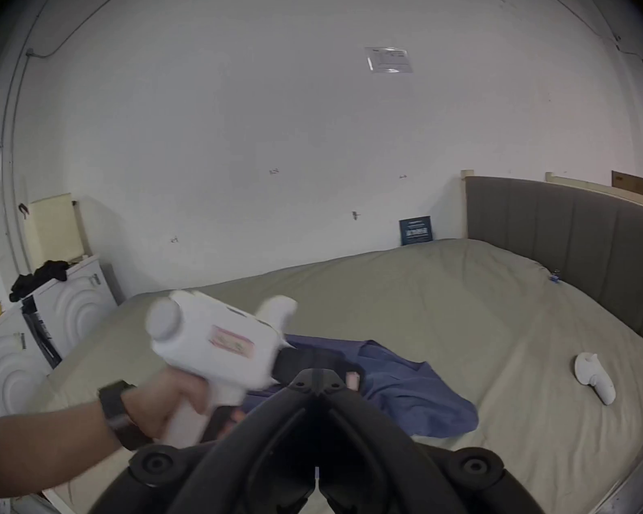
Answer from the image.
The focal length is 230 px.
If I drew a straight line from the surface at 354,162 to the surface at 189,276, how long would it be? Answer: Taking depth into account, the surface at 354,162 and the surface at 189,276 are 1071 mm apart.
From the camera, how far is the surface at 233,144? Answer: The camera sees the surface at 233,144 at a depth of 986 mm.
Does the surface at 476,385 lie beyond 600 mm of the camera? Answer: No.
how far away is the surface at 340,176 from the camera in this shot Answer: The depth of the surface at 340,176 is 1049 mm.
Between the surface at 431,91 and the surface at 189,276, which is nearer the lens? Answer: Between the surface at 189,276 and the surface at 431,91, the one that comes first in depth is the surface at 431,91.
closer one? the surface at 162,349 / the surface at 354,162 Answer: From the camera's viewpoint, the closer of the surface at 162,349 and the surface at 354,162 is the surface at 162,349.
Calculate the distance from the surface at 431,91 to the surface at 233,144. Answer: The real-world distance between the surface at 431,91 and the surface at 233,144 is approximately 1037 mm.
